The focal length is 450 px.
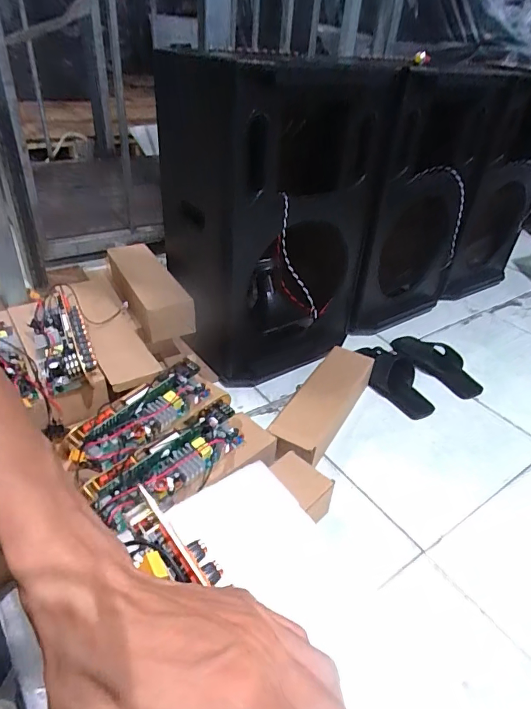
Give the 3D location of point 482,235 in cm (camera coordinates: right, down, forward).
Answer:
(69.8, -38.3, 143.0)

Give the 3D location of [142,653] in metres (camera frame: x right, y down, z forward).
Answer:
(-0.047, 0.114, 0.170)

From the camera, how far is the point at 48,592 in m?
0.186

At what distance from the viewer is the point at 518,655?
575 mm

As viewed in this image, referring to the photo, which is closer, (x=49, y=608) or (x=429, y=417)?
(x=49, y=608)

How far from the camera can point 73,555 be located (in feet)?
0.655

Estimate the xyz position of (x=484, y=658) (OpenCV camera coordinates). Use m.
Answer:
(0.280, 0.389, 0.571)

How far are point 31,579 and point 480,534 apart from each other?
715 millimetres

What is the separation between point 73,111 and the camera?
229.4cm

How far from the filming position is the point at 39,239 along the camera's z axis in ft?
3.957

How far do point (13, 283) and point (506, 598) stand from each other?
1394 millimetres

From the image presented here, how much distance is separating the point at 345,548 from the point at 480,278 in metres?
1.102

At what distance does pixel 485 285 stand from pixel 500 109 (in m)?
0.535

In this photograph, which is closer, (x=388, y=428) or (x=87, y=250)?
(x=388, y=428)

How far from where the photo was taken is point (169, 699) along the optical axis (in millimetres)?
158

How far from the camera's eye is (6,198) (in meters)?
1.160

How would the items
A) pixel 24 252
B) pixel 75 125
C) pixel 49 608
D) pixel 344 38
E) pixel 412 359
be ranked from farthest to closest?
1. pixel 75 125
2. pixel 344 38
3. pixel 24 252
4. pixel 412 359
5. pixel 49 608

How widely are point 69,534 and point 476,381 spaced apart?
0.992m

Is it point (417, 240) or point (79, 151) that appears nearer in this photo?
point (417, 240)

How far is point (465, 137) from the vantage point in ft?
3.451

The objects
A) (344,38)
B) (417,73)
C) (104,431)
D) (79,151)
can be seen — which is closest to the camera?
(104,431)

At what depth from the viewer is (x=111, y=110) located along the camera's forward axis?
7.277ft

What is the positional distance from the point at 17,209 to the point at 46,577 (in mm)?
1216
